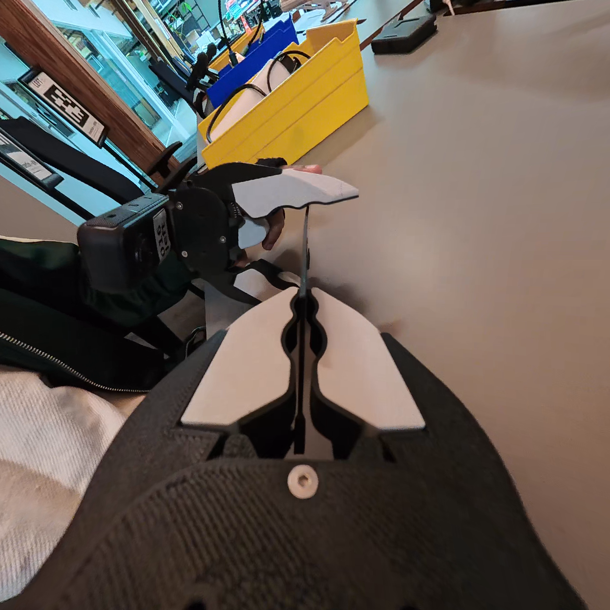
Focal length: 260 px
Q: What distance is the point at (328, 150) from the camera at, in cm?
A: About 41.4 cm
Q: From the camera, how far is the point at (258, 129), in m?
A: About 0.390 m
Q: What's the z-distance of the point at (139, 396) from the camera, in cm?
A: About 31.5 cm
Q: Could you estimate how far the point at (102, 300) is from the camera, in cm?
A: About 35.9 cm
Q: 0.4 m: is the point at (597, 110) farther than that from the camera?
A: No
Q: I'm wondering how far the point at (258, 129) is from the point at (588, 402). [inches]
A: About 18.2 in
